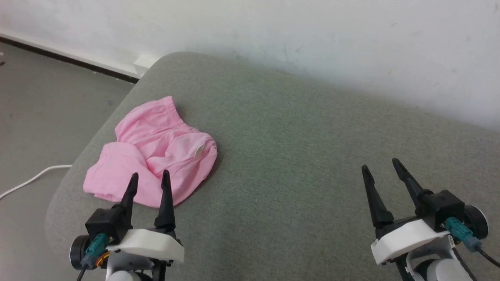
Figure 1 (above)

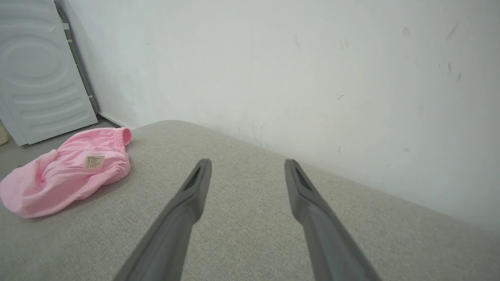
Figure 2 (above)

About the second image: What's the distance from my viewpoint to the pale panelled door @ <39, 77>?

110.3 cm

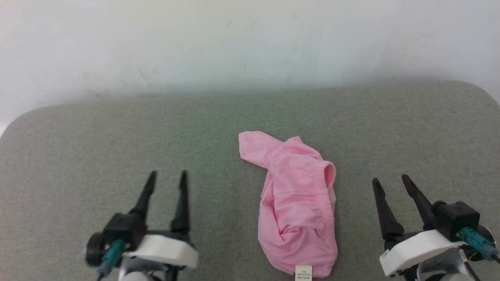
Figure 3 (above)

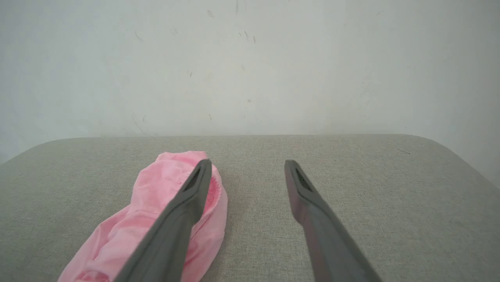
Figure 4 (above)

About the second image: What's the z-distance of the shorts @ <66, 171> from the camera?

28.9 cm

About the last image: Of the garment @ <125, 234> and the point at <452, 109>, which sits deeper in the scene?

the point at <452, 109>

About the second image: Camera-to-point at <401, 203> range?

32.9 cm

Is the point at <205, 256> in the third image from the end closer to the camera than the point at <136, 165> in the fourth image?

yes

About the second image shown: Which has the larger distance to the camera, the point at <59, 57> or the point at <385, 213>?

the point at <59, 57>

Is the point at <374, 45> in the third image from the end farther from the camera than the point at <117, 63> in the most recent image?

no

